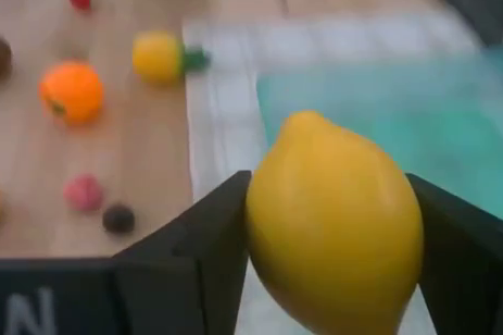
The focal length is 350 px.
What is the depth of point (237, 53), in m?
0.411
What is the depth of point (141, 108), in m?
0.360
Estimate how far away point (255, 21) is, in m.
0.461
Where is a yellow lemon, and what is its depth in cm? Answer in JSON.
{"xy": [336, 232], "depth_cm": 7.4}
